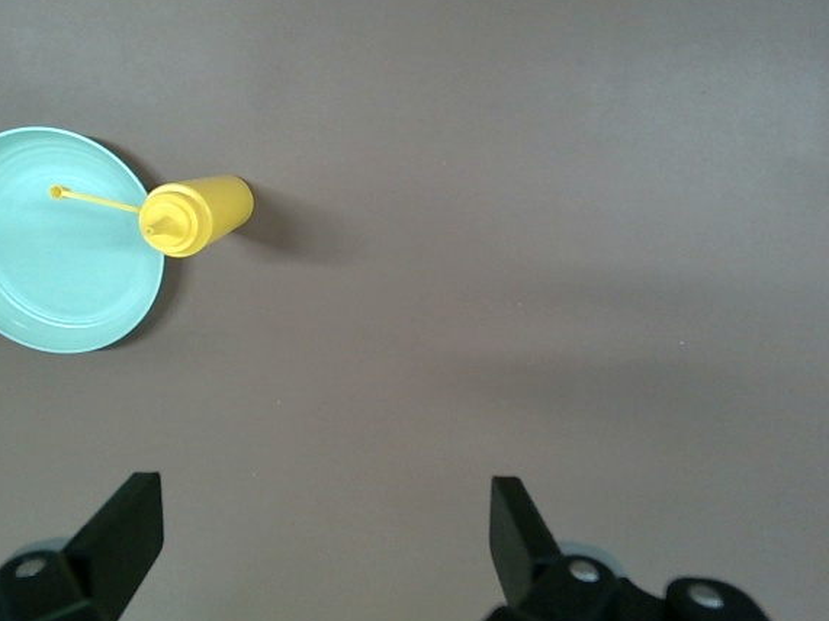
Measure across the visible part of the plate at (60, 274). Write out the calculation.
Physical span: about 19.6 cm
Edges: (18, 129), (78, 351)
Apparent span = sqrt((78 - 18)^2 + (351 - 129)^2) = 230 px
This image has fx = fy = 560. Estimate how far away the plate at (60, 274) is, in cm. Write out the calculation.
Distance from the camera = focal length * physical span / apparent span = 560 * 19.6 / 230 = 47.7 cm
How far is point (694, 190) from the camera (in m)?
0.484
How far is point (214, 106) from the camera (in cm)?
47.8
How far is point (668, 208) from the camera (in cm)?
48.8
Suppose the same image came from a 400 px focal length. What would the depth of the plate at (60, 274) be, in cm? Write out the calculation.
Distance from the camera = focal length * physical span / apparent span = 400 * 19.6 / 230 = 34.1 cm
